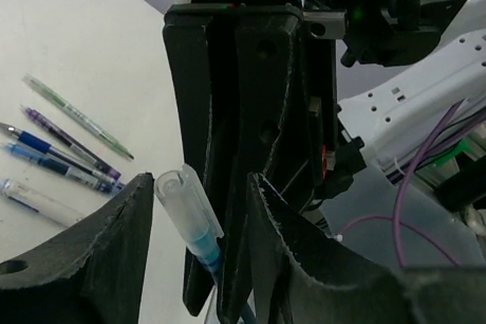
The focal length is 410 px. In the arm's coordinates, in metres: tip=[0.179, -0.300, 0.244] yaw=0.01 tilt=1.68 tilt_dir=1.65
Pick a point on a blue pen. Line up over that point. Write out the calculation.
Blue pen: at (178, 189)
Spot straight below the gripper: (203, 181)
Offset right in the image ≈ -0.010 m
Offset up in the image ≈ -0.008 m
Image right, in the arm's axes = (cos(yaw), sin(yaw)) = (cos(0.01), sin(0.01)) = (1.000, 0.010)
Image up, in the arm's axes = (-sin(yaw), cos(yaw)) = (-0.010, 1.000)
Move = offset right × image right + offset up × image up = -0.010 × (1.000, 0.010) + (-0.008) × (-0.010, 1.000) = (-0.010, -0.008) m
Goal = tip + move = (0.179, -0.300) + (-0.010, -0.008) = (0.169, -0.308) m
Distance to move = √((-0.010)² + (-0.008)²) = 0.013 m
Lined up already (within 0.02 m)? 0.013 < 0.02, so yes
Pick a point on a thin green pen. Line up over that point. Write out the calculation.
Thin green pen: at (35, 83)
Spot straight below the gripper: (203, 181)
Offset right in the image ≈ -0.083 m
Offset up in the image ≈ 0.260 m
Image right, in the arm's axes = (cos(yaw), sin(yaw)) = (cos(0.01), sin(0.01)) = (1.000, 0.010)
Image up, in the arm's axes = (-sin(yaw), cos(yaw)) = (-0.010, 1.000)
Move = offset right × image right + offset up × image up = -0.083 × (1.000, 0.010) + 0.260 × (-0.010, 1.000) = (-0.086, 0.259) m
Goal = tip + move = (0.179, -0.300) + (-0.086, 0.259) = (0.093, -0.041) m
Distance to move = √((-0.086)² + 0.259²) = 0.273 m
Lined up already (within 0.02 m)? 0.273 ≥ 0.02, so no
